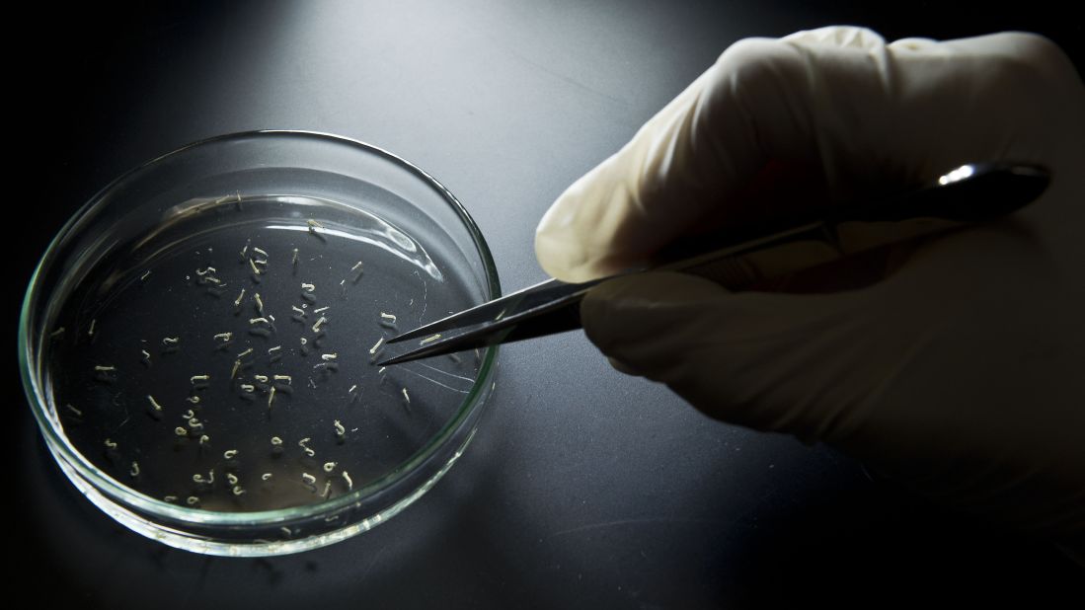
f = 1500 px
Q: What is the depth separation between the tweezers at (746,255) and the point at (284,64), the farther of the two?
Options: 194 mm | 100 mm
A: 100 mm
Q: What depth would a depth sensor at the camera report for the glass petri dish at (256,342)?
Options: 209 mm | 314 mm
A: 314 mm
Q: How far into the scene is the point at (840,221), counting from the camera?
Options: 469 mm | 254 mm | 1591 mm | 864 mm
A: 254 mm
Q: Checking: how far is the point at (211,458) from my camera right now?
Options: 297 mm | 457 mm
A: 297 mm
